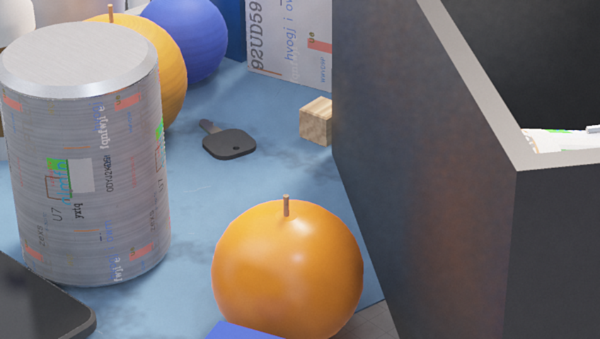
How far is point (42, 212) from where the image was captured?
1.991 ft

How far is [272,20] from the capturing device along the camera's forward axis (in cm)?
79.2

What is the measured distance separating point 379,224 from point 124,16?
8.09 inches

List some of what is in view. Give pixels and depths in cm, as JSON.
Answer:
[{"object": "cube", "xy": [317, 121], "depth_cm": 73.4}, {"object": "can", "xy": [86, 152], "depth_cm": 58.6}]

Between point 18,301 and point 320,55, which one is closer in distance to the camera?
point 18,301

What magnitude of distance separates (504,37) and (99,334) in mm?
270

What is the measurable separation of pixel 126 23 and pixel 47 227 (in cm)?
15.2

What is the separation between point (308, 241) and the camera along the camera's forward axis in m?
0.557

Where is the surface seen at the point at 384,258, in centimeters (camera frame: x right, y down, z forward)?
(3.9, 4.1, 61.1)

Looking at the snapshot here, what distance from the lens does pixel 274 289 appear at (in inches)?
21.70

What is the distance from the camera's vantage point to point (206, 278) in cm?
63.5

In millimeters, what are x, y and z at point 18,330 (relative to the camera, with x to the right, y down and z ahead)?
(-126, 72, 590)

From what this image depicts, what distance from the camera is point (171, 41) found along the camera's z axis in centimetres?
72.6

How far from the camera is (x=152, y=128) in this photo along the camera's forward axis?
604 mm

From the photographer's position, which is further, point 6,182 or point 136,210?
point 6,182

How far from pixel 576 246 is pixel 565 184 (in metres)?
0.025

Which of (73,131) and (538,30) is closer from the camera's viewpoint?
(73,131)

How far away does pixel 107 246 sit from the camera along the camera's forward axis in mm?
613
